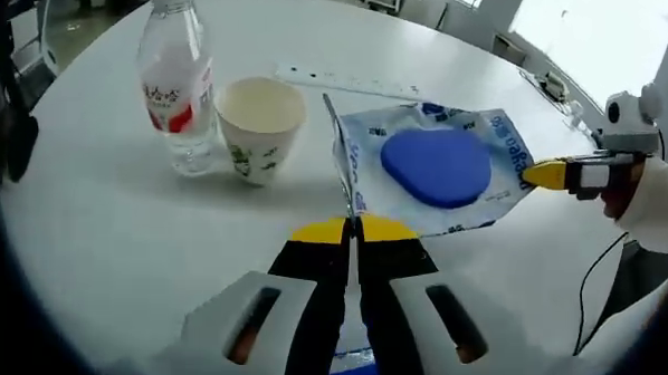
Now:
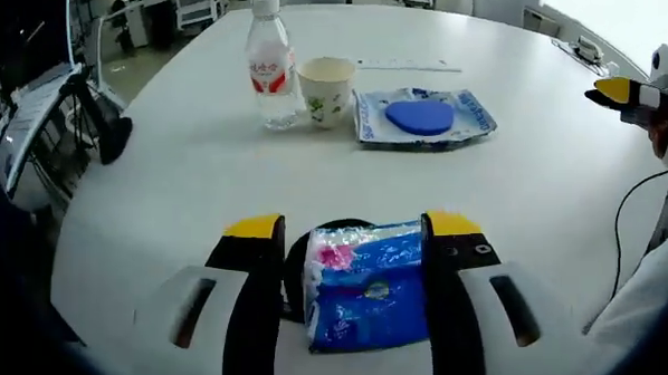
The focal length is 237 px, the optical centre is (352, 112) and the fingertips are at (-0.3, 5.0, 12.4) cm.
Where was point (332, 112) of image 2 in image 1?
[263, 168]
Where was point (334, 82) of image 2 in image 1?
[266, 133]
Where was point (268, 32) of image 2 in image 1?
[175, 32]
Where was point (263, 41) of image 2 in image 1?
[168, 45]
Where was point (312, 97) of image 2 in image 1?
[234, 145]
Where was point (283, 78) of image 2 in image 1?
[189, 114]
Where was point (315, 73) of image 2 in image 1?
[241, 110]
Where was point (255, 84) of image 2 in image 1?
[151, 115]
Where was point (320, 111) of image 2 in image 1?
[244, 165]
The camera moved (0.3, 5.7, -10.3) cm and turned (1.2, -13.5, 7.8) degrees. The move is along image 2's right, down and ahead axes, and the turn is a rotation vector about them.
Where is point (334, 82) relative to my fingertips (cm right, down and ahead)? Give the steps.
Same point in image 1: (266, 133)
Lens distortion: small
Corrected for the turn = (266, 133) rotated by (-1.2, 13.5, -7.8) degrees = (329, 144)
Shift in y = 144 - 82 = 62 px
Pixels from centre = 144 - 112 = 32 px
Depth = (focal length * move down - pixels from centre * move ahead) / shift = (237 * 5.7 - 32 * (-10.3)) / 62 = (1350.9 - (-329.6)) / 62 = 1680.5 / 62 = 27.1 cm
Right of the camera = (x - centre x) * depth / focal length = (334 - 352) * 27.1 / 237 = -2.1 cm
Down from the camera = (y - centre y) * depth / focal length = (82 - 112) * 27.1 / 237 = -3.4 cm
Offset = (right, down, depth) - fingertips = (-2.1, -3.4, 27.1) - (-0.3, 5.0, 12.4) = (-1.8, -8.4, 14.7) cm
Between the fingers? no
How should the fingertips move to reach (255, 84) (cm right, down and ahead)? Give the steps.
Same point in image 1: (151, 115)
Lens distortion: too large to triangulate
Depth ≈ 26.5 cm
Right of the camera ≈ -11.7 cm
Down from the camera ≈ -3.4 cm
Offset = (right, down, depth) - fingertips = (-11.7, -3.4, 26.5) - (-0.3, 5.0, 12.4) = (-11.4, -8.4, 14.1) cm
Between the fingers? no
